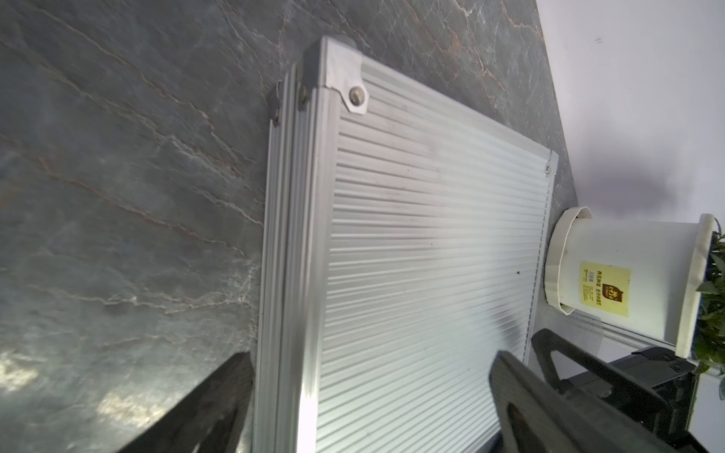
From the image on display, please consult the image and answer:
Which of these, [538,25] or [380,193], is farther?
[538,25]

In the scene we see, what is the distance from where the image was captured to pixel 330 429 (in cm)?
10.2

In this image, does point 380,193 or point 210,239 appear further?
point 210,239

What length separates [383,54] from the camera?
0.17m

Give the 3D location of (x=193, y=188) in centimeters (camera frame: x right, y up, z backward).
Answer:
(-8.0, 1.5, -11.7)

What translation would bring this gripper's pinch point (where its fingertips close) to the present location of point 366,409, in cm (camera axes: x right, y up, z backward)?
(0.0, -2.6, -1.7)

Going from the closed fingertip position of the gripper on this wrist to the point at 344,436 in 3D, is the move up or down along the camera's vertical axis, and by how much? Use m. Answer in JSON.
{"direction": "down", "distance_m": 0.033}

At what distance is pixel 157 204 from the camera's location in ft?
0.36

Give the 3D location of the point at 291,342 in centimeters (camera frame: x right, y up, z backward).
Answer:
(-2.6, -3.9, -9.0)

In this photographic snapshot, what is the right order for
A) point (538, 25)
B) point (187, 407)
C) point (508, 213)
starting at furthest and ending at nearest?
point (538, 25) → point (508, 213) → point (187, 407)

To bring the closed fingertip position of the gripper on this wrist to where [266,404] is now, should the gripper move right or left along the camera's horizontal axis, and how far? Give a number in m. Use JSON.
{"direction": "left", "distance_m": 0.036}

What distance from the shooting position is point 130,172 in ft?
0.34

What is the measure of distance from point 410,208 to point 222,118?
0.318ft

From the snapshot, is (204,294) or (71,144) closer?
(71,144)

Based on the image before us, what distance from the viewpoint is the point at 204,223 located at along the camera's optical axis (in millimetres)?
121

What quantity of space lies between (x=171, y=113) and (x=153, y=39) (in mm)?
27

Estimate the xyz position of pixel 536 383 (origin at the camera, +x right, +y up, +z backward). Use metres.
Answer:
(0.051, -0.045, -0.076)

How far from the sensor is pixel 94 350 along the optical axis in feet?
0.34

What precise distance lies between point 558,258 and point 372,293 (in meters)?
0.38

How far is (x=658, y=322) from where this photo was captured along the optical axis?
0.973 feet

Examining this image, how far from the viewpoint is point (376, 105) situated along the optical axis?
9.6 cm

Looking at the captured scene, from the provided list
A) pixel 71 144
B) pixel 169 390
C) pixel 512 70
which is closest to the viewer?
pixel 71 144

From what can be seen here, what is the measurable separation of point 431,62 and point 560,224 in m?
0.33

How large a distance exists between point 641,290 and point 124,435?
0.47m

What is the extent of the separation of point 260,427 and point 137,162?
0.12m

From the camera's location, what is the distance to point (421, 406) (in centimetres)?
13.6

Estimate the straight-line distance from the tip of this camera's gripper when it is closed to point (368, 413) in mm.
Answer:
34
